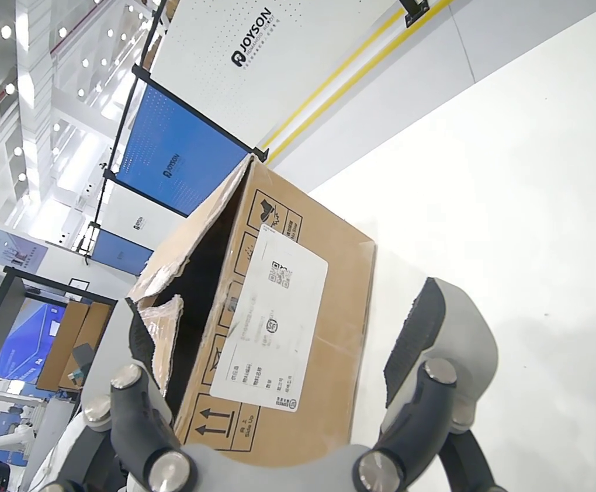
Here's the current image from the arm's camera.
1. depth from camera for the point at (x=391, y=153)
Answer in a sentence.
Relative to the camera, the point at (x=391, y=153) sits at a depth of 14.0in.
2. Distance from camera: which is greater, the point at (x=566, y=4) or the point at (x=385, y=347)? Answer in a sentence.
Between the point at (x=566, y=4) and the point at (x=385, y=347), the one lying at greater depth is the point at (x=566, y=4).
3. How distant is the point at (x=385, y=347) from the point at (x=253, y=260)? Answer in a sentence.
Taking depth into account, the point at (x=253, y=260) and the point at (x=385, y=347) are 5.7in apart.
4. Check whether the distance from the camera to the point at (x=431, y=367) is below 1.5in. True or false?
False
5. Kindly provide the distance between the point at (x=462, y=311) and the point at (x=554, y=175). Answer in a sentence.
The Euclidean distance from the point at (x=462, y=311) to the point at (x=554, y=175) measures 7.8in.
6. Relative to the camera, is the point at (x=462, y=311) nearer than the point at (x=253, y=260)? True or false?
True
